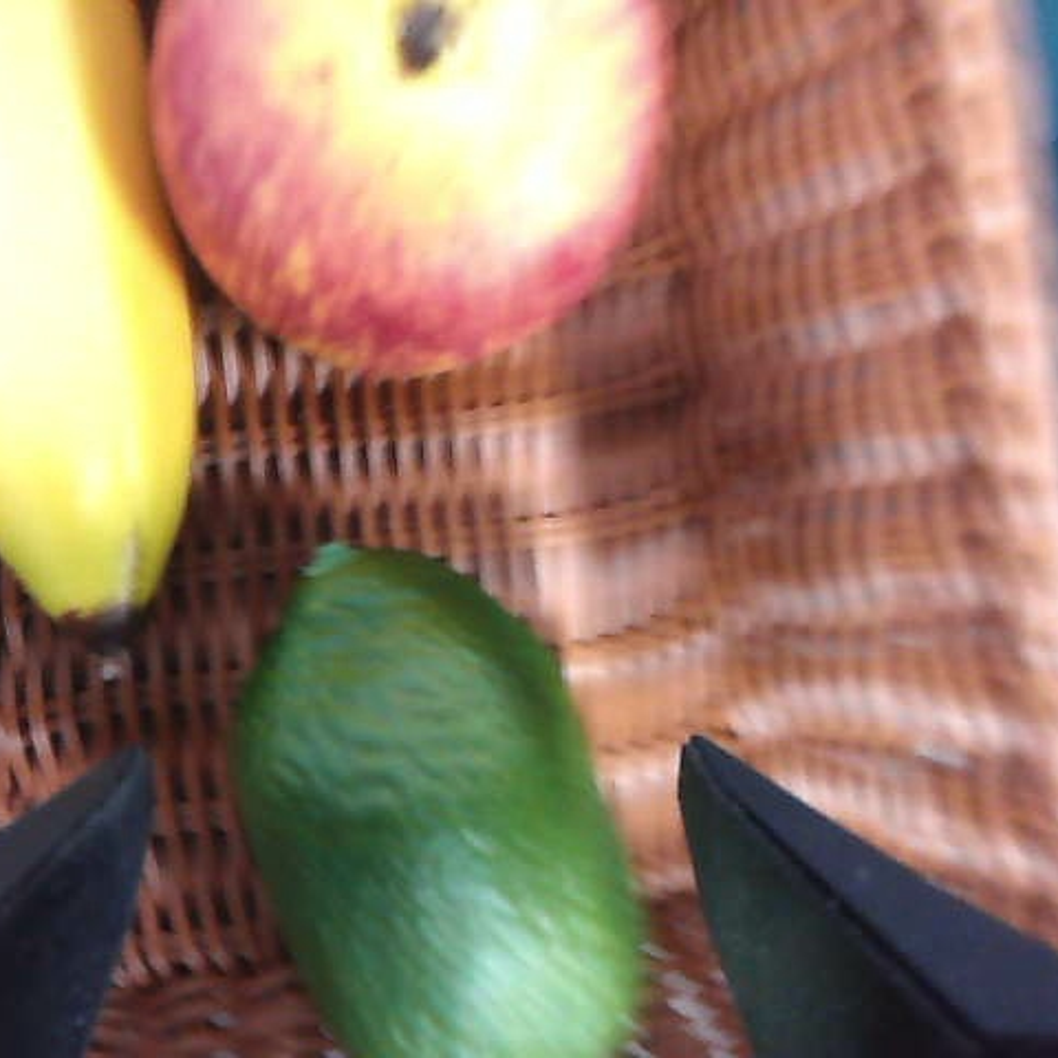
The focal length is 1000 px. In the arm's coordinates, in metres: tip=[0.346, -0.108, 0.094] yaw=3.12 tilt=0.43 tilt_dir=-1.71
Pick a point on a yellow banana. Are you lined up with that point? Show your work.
Yellow banana: at (27, 287)
Going straight down, the gripper lands at: (424, 760)
Offset right in the picture ≈ -0.054 m
Offset up in the picture ≈ 0.065 m
Picture right, in the arm's axes = (cos(yaw), sin(yaw)) = (cos(3.12), sin(3.12)) = (-1.000, 0.022)
Picture up, in the arm's axes = (-sin(yaw), cos(yaw)) = (-0.022, -1.000)
Move = offset right × picture right + offset up × picture up = -0.054 × (-1.000, 0.022) + 0.065 × (-0.022, -1.000) = (0.053, -0.066) m
New position = tip + move = (0.346, -0.108) + (0.053, -0.066) = (0.399, -0.174) m
Distance to move = √(0.053² + (-0.066)²) = 0.085 m
Lined up (within 0.02 m)? 0.085 ≥ 0.02, so no
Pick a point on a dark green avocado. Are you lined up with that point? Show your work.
Dark green avocado: at (435, 825)
Going straight down, the gripper lands at: (424, 760)
Offset right in the picture ≈ 0.001 m
Offset up in the picture ≈ -0.008 m
Picture right, in the arm's axes = (cos(yaw), sin(yaw)) = (cos(3.12), sin(3.12)) = (-1.000, 0.022)
Picture up, in the arm's axes = (-sin(yaw), cos(yaw)) = (-0.022, -1.000)
Move = offset right × picture right + offset up × picture up = 0.001 × (-1.000, 0.022) + (-0.008) × (-0.022, -1.000) = (-0.001, 0.008) m
New position = tip + move = (0.346, -0.108) + (-0.001, 0.008) = (0.345, -0.100) m
Distance to move = √((-0.001)² + 0.008²) = 0.008 m
Lined up (within 0.02 m)? 0.008 < 0.02, so yes
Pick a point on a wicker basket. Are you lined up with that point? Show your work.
Wicker basket: at (801, 508)
Going straight down, the gripper lands at: (424, 760)
Offset right in the picture ≈ 0.064 m
Offset up in the picture ≈ 0.036 m
Picture right, in the arm's axes = (cos(yaw), sin(yaw)) = (cos(3.12), sin(3.12)) = (-1.000, 0.022)
Picture up, in the arm's axes = (-sin(yaw), cos(yaw)) = (-0.022, -1.000)
Move = offset right × picture right + offset up × picture up = 0.064 × (-1.000, 0.022) + 0.036 × (-0.022, -1.000) = (-0.065, -0.035) m
New position = tip + move = (0.346, -0.108) + (-0.065, -0.035) = (0.281, -0.143) m
Distance to move = √((-0.065)² + (-0.035)²) = 0.074 m
Lined up (within 0.02 m)? 0.074 ≥ 0.02, so no
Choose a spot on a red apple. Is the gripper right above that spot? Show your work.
Red apple: at (404, 166)
Going straight down, the gripper lands at: (424, 760)
Offset right in the picture ≈ -0.004 m
Offset up in the picture ≈ 0.073 m
Picture right, in the arm's axes = (cos(yaw), sin(yaw)) = (cos(3.12), sin(3.12)) = (-1.000, 0.022)
Picture up, in the arm's axes = (-sin(yaw), cos(yaw)) = (-0.022, -1.000)
Move = offset right × picture right + offset up × picture up = -0.004 × (-1.000, 0.022) + 0.073 × (-0.022, -1.000) = (0.002, -0.073) m
New position = tip + move = (0.346, -0.108) + (0.002, -0.073) = (0.348, -0.181) m
Distance to move = √(0.002² + (-0.073)²) = 0.073 m
Lined up (within 0.02 m)? 0.073 ≥ 0.02, so no
